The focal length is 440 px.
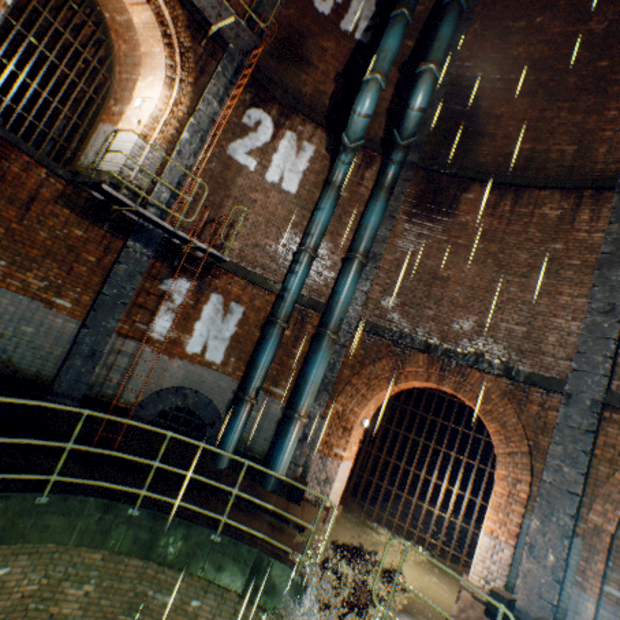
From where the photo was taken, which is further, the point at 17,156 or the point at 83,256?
the point at 83,256

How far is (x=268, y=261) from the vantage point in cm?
1158

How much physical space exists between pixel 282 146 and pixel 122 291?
5.78 m

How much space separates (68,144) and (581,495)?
14.1 meters

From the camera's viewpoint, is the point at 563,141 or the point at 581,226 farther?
the point at 563,141

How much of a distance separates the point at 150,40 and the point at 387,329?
9072 mm

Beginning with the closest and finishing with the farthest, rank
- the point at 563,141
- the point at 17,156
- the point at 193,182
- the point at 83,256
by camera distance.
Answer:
the point at 17,156 < the point at 83,256 < the point at 193,182 < the point at 563,141

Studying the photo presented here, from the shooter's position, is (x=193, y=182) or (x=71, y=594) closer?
(x=71, y=594)

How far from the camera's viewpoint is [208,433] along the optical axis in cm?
1077

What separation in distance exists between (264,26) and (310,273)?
621 cm

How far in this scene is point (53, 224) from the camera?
8507 millimetres

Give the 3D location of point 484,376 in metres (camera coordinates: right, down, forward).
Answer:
(4.02, 1.48, 10.61)

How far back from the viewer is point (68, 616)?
698 cm

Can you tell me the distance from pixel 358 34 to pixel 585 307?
9443 mm

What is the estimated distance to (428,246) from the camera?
11951 mm

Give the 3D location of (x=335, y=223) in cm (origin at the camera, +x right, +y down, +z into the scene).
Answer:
(68, -247, 1211)

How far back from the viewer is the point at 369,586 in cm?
886

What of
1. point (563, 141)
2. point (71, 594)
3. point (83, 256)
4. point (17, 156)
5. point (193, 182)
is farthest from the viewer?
point (563, 141)

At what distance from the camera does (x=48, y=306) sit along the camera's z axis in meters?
8.82

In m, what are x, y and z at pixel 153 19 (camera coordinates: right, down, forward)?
(-3.53, -6.56, 9.13)

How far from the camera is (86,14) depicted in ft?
35.5

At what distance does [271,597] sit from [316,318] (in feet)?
20.3

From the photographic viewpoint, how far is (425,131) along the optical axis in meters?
12.4
